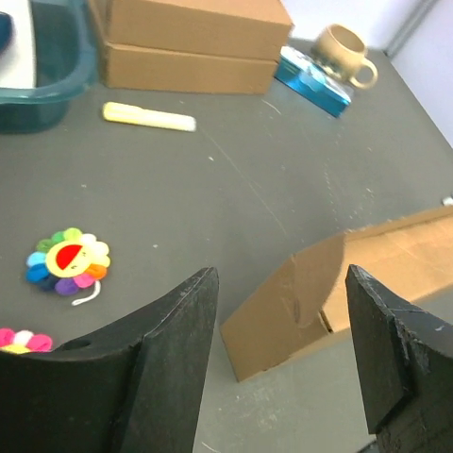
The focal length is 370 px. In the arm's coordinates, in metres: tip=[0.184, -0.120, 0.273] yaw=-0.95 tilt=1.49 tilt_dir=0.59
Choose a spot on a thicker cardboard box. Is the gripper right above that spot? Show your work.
Thicker cardboard box: at (419, 254)
Going straight down, the gripper lands at: (169, 393)
Error right in the picture ≈ 0.162 m
Error up in the picture ≈ 0.093 m
Picture right, in the arm's axes = (cos(yaw), sin(yaw)) = (cos(-0.95), sin(-0.95)) = (0.582, -0.813)
Picture up, in the arm's axes = (-sin(yaw), cos(yaw)) = (0.813, 0.582)
Move = error right * picture right + error up * picture up = 0.162 * (0.582, -0.813) + 0.093 * (0.813, 0.582) = (0.170, -0.078) m
Target = tip + move = (0.184, -0.120) + (0.170, -0.078) = (0.354, -0.198) m
Length of the move = sqrt(0.170^2 + (-0.078)^2) = 0.187 m
Lined up (within 0.02 m)? 0.187 >= 0.02, so no
